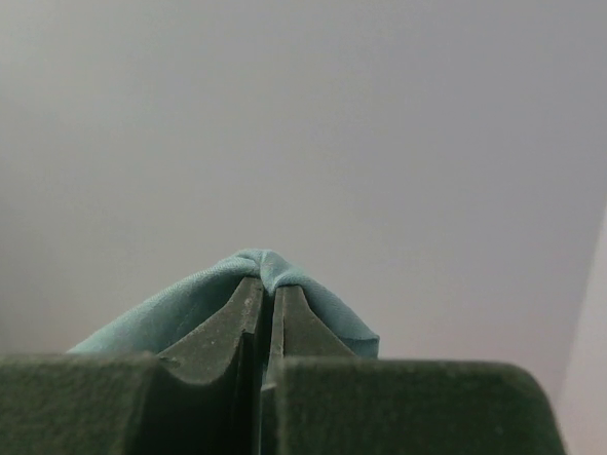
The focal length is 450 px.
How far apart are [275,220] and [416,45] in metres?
0.344

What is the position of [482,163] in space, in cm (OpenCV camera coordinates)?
(25.9, -9.3, 65.3)

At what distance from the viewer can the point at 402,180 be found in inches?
27.01

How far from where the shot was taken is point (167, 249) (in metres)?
0.826

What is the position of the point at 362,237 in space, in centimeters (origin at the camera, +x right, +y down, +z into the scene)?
(9.6, 1.7, 73.9)

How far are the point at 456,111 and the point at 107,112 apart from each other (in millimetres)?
556

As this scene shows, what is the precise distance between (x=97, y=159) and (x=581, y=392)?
88.8 cm

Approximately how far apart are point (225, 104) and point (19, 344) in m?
0.793

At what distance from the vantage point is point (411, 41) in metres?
0.601

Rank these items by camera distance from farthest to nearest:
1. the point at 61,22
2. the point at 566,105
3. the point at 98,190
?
the point at 98,190, the point at 61,22, the point at 566,105

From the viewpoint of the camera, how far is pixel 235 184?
744 millimetres

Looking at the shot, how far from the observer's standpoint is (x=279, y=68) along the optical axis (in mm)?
651

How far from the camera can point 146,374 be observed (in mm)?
33

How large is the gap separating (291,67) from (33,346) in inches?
34.54

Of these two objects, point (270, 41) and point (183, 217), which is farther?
point (183, 217)

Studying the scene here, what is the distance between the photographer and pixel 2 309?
3.234ft

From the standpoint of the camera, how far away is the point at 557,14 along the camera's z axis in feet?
1.826

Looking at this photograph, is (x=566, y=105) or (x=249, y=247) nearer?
(x=566, y=105)

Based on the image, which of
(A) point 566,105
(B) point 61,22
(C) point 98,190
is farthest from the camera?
(C) point 98,190

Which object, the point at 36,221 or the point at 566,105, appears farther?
the point at 36,221

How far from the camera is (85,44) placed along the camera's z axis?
69.4cm

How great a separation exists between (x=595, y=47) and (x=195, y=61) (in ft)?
1.778

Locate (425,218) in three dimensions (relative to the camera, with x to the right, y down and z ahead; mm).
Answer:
(191, -15, 705)
